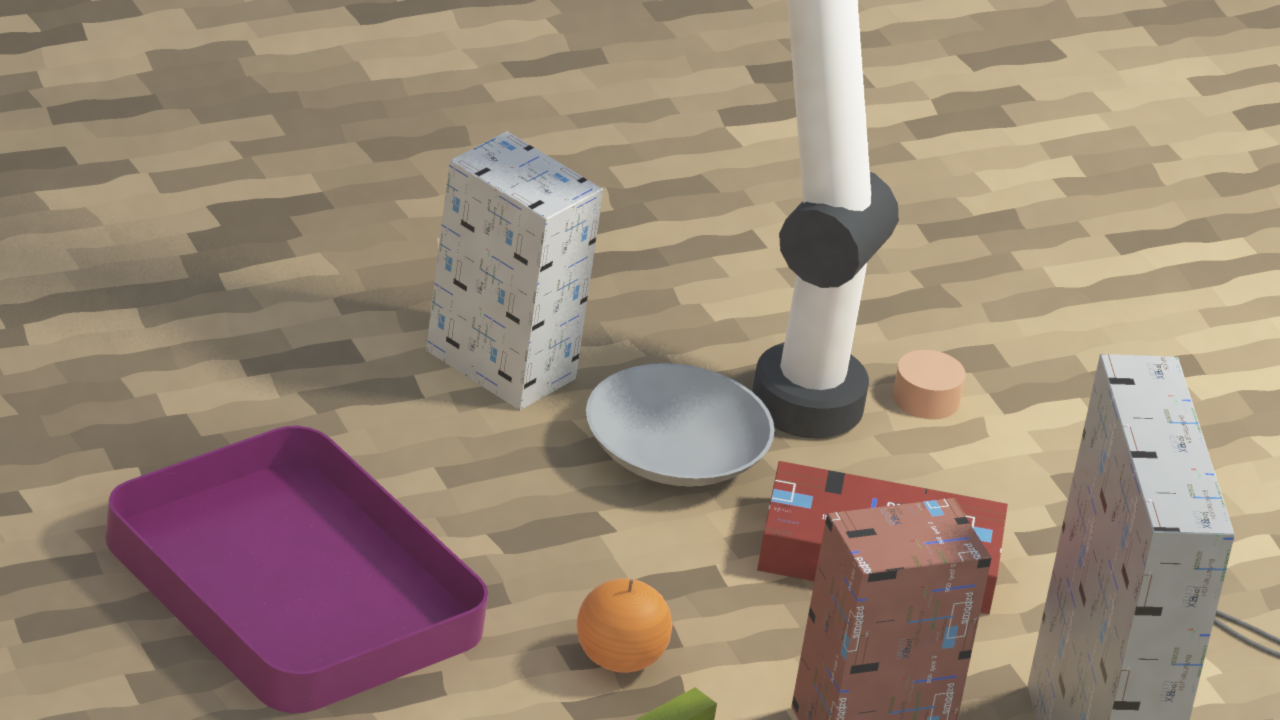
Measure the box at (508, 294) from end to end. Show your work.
Real size ~ 19.1 cm
Opposite edges: (494, 393), (530, 145)
Size in the image = sqrt((530 - 494)**2 + (393 - 145)**2) = 251 px
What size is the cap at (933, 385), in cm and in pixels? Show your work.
Real size ~ 5.0 cm
Opposite edges: (896, 378), (961, 391)
Size in the image = sqrt((961 - 896)**2 + (391 - 378)**2) = 66 px
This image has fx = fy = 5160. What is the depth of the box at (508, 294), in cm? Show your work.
Distance = focal length * real size / size in the image = 5160 * 19.1 / 251 = 392.7 cm
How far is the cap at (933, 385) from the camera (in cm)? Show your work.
Distance = focal length * real size / size in the image = 5160 * 5.0 / 66 = 390.9 cm
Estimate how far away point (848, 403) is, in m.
3.848
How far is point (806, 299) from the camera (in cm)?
381.0
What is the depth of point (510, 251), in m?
3.780
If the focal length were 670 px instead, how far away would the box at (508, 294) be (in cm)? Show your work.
Distance = focal length * real size / size in the image = 670 * 19.1 / 251 = 51.0 cm
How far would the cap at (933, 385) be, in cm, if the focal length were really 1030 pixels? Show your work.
Distance = focal length * real size / size in the image = 1030 * 5.0 / 66 = 78.0 cm
